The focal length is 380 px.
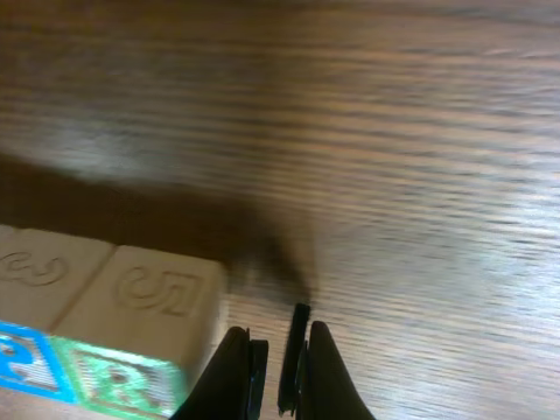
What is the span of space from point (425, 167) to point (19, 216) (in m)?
0.10

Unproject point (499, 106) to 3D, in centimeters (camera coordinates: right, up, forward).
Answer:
(3.7, 1.8, 6.7)

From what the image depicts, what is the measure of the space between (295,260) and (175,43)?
0.06m

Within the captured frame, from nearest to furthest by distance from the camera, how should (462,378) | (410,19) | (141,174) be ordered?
(410,19)
(141,174)
(462,378)

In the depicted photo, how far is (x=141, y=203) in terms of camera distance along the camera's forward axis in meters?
0.09

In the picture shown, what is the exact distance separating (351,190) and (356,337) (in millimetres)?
47

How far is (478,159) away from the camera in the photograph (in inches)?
2.86

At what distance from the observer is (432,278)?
90mm

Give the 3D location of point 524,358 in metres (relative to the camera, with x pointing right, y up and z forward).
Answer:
(0.061, -0.037, 0.099)

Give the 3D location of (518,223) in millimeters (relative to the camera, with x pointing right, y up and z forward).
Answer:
(47, -3, 79)

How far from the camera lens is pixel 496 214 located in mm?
78

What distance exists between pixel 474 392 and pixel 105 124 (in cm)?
12.0

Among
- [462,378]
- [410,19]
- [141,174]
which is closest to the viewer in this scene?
[410,19]

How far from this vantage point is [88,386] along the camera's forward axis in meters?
0.09

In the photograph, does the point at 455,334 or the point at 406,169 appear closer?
the point at 406,169

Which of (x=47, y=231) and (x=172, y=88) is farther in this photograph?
(x=47, y=231)

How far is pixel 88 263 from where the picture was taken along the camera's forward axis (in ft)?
0.30

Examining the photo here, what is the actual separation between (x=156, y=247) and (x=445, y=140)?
0.07m

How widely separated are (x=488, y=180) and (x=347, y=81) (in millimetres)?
33

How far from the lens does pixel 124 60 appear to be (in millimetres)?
72

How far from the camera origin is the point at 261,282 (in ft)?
0.33

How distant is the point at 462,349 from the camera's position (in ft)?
0.33

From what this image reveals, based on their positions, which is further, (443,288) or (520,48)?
(443,288)
